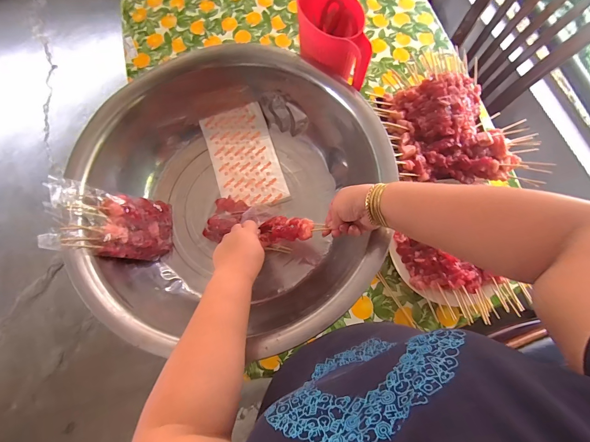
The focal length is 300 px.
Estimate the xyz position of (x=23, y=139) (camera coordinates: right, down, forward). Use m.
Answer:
(-1.383, -0.415, 1.521)

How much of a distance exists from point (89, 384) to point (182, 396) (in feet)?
4.217

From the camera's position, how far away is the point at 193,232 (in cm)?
66.8

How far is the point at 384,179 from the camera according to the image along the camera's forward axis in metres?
0.547

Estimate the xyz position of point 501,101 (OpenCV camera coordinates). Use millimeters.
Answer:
(735, -425, 1062)

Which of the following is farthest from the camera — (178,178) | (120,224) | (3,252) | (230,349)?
(3,252)

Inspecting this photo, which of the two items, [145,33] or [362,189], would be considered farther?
[145,33]

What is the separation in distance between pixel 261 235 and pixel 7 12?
227.2cm

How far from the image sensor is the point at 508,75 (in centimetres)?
100.8

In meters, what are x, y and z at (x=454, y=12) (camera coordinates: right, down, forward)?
(0.642, -0.839, 1.202)

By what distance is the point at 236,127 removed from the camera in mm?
727

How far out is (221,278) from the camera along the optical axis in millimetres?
454

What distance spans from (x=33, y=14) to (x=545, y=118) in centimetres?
252.3

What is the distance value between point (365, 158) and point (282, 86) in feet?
0.851

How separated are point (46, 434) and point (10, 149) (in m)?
1.341

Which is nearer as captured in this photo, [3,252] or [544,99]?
[544,99]

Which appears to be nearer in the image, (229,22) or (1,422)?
(229,22)

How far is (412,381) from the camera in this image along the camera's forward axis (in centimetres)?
21.2

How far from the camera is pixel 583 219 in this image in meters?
0.275

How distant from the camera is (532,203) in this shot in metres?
0.303

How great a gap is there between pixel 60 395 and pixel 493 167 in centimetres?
169.1

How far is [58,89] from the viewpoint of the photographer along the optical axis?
5.165ft

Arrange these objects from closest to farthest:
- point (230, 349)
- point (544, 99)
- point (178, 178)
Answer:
point (230, 349)
point (178, 178)
point (544, 99)
